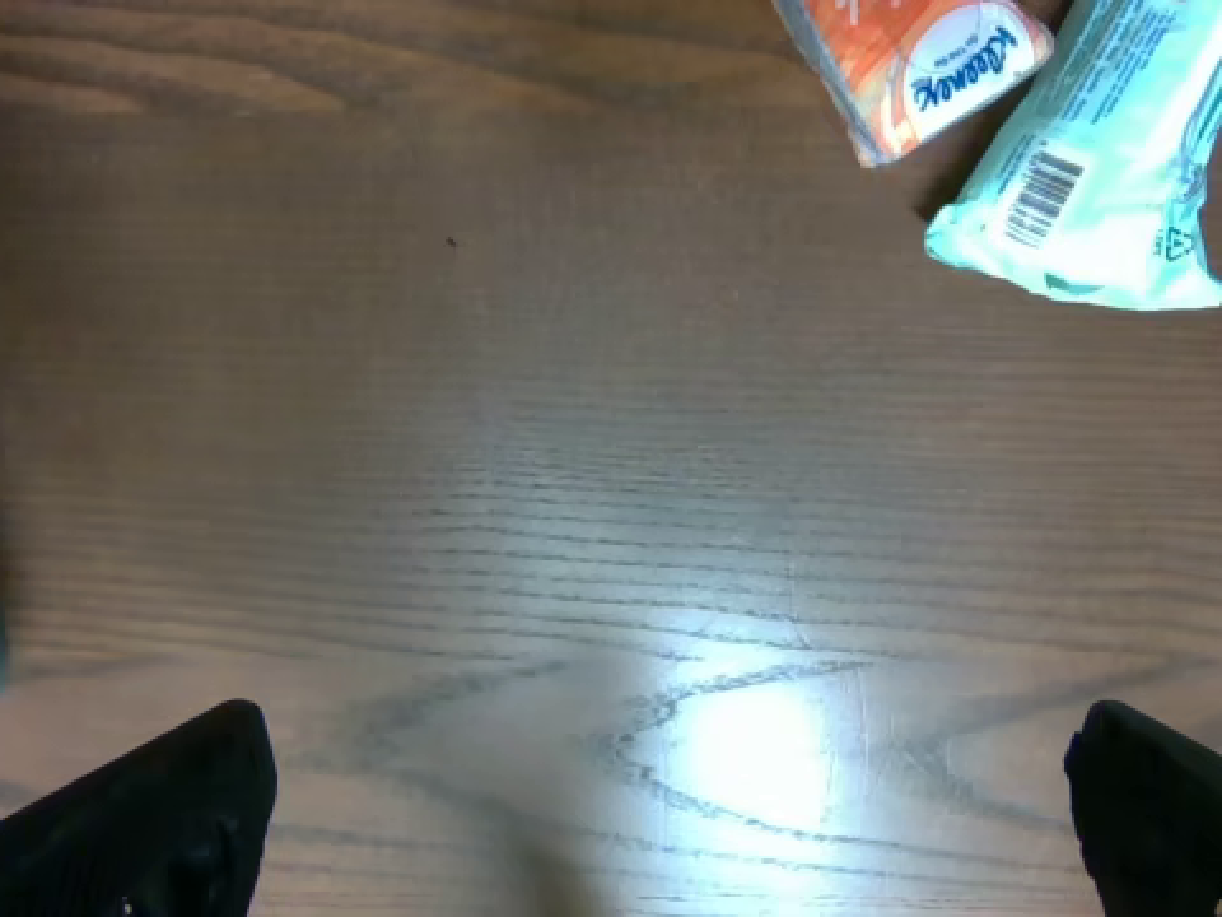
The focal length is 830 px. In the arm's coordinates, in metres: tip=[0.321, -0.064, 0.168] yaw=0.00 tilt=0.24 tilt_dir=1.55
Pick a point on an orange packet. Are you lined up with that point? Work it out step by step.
Orange packet: pixel (915, 59)
Going straight down, the gripper lands at: (657, 446)
Gap right in the image: about 0.064 m
Gap up in the image: about 0.109 m
Image right, in the arm's axes = (cos(yaw), sin(yaw)) = (cos(0.00), sin(0.00)) = (1.000, 0.000)
Image up, in the arm's axes = (-sin(yaw), cos(yaw)) = (0.000, 1.000)
Move = gap right * image right + gap up * image up = 0.064 * (1.000, 0.000) + 0.109 * (0.000, 1.000) = (0.064, 0.109) m
New position = tip + move = (0.321, -0.064) + (0.064, 0.109) = (0.385, 0.045) m
Length of the move = sqrt(0.064^2 + 0.109^2) = 0.126 m
Lined up (within 0.02 m)? 0.126 >= 0.02, so no
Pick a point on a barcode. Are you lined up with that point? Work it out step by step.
Barcode: pixel (1050, 174)
Going straight down, the gripper lands at: (657, 446)
Gap right in the image: about 0.103 m
Gap up in the image: about 0.082 m
Image right, in the arm's axes = (cos(yaw), sin(yaw)) = (cos(0.00), sin(0.00)) = (1.000, 0.000)
Image up, in the arm's axes = (-sin(yaw), cos(yaw)) = (0.000, 1.000)
Move = gap right * image right + gap up * image up = 0.103 * (1.000, 0.000) + 0.082 * (0.000, 1.000) = (0.103, 0.082) m
New position = tip + move = (0.321, -0.064) + (0.103, 0.082) = (0.424, 0.018) m
Length of the move = sqrt(0.103^2 + 0.082^2) = 0.132 m
Lined up (within 0.02 m)? 0.132 >= 0.02, so no
